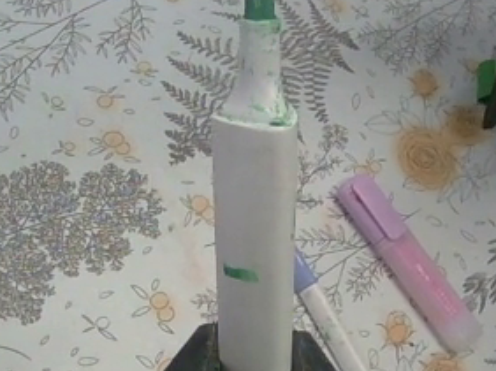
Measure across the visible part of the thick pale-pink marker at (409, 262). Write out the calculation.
True span ≈ 11.8 cm
Opposite edges: (348, 179), (470, 345)
Span in the image = sqrt((470 - 348)^2 + (345 - 179)^2) = 206 px
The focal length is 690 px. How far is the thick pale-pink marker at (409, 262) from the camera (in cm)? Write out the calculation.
Depth = focal length * true span / span in the image = 690 * 11.8 / 206 = 39.5 cm
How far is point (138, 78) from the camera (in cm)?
40.1
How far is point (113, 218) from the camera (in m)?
0.370
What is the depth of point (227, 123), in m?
0.095
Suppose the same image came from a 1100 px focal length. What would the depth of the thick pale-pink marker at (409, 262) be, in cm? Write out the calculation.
Depth = focal length * true span / span in the image = 1100 * 11.8 / 206 = 63.0 cm
